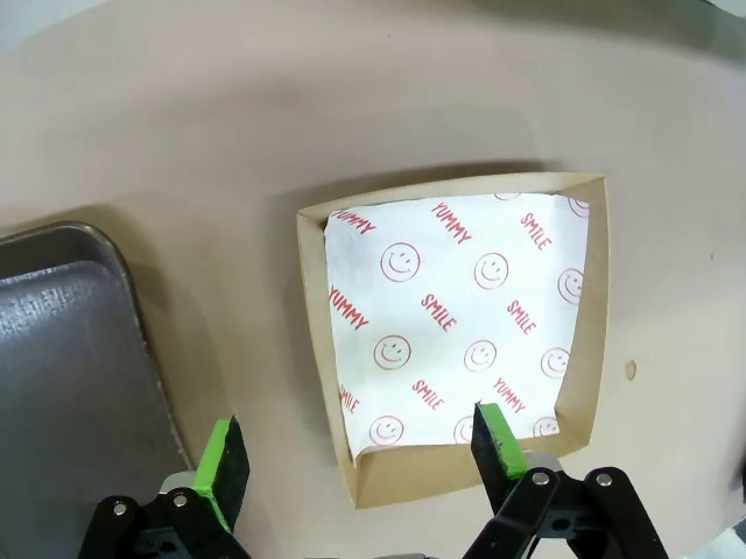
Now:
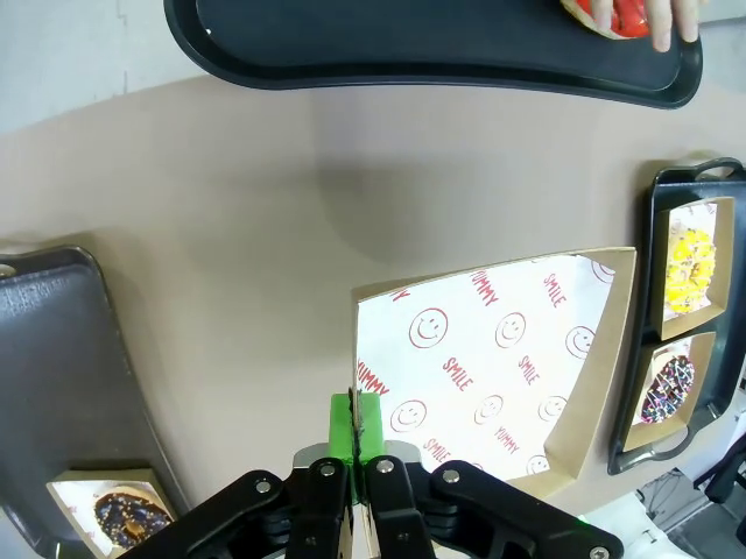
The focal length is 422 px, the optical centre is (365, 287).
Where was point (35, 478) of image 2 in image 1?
out of view
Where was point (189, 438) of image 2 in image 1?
[276, 531]
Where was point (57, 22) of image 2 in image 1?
out of view
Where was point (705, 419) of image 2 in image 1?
out of view
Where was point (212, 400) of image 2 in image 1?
[320, 478]
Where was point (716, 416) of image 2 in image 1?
out of view
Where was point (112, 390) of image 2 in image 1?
[152, 468]
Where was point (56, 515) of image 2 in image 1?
out of view
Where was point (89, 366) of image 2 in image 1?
[112, 430]
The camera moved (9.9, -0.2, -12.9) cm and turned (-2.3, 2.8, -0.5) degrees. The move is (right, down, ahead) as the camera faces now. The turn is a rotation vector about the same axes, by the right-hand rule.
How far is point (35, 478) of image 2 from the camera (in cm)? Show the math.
In image 1: out of view, so can't triangulate
Depth ≈ 33.5 cm
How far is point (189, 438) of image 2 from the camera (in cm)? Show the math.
In image 1: (276, 531)
Lens distortion: too large to triangulate
Depth ≈ 35.8 cm
